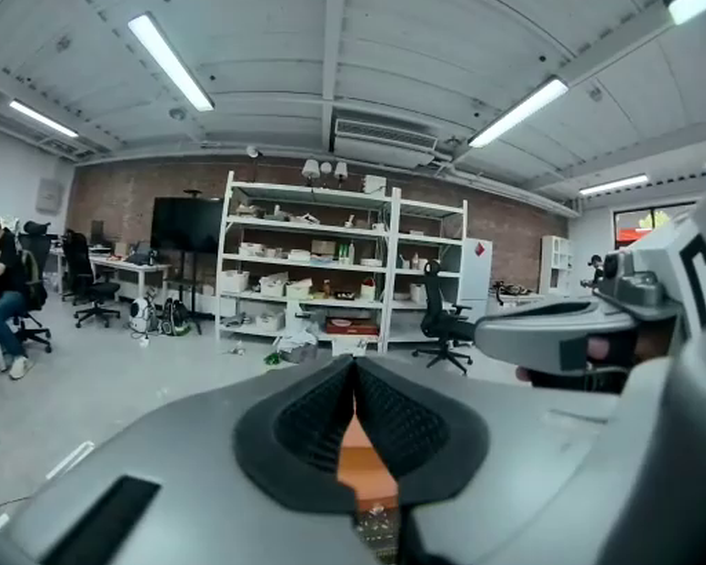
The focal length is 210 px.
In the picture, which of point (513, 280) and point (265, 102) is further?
point (513, 280)

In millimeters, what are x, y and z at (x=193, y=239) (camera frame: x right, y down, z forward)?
(-2069, -509, 2256)

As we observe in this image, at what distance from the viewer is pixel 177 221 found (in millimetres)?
2174

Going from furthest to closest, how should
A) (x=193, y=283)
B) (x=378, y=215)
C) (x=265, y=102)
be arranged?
1. (x=378, y=215)
2. (x=193, y=283)
3. (x=265, y=102)

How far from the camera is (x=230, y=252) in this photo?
8.438 feet

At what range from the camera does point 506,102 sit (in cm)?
139.1

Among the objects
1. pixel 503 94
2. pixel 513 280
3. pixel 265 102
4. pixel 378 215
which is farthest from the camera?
pixel 513 280

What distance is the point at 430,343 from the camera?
2762 mm

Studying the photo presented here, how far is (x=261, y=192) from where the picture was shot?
2.275m

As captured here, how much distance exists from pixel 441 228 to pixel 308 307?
232.6cm

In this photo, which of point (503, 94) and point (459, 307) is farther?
point (459, 307)

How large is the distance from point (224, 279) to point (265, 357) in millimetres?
983

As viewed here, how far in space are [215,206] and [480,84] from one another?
3298mm

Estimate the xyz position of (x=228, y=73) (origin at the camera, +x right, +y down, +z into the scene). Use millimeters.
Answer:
(-1268, -2060, 1263)

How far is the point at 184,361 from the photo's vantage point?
1.632 metres

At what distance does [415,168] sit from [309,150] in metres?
1.612

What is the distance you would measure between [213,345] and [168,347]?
48.1cm

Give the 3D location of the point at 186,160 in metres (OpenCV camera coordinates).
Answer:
(-2.619, -1.832, 2.365)

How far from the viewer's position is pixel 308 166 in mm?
2138

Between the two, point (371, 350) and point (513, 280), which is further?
point (513, 280)

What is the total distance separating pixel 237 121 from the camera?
6.927 ft

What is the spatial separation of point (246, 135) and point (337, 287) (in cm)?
271.4

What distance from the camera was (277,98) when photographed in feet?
5.074
